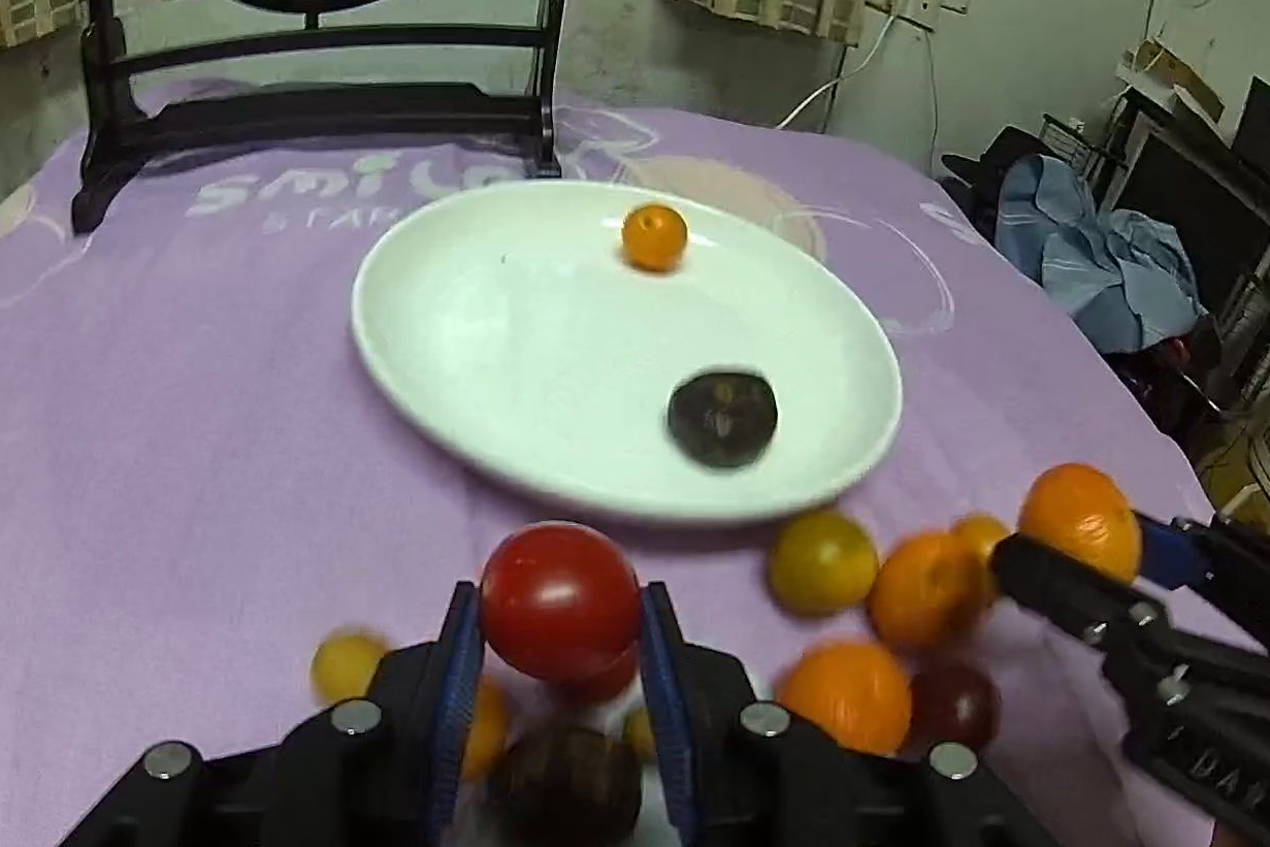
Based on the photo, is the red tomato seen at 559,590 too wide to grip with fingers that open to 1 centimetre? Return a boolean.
True
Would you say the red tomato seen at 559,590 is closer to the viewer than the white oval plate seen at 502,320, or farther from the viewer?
closer
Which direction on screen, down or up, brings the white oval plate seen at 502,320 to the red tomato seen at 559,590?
down
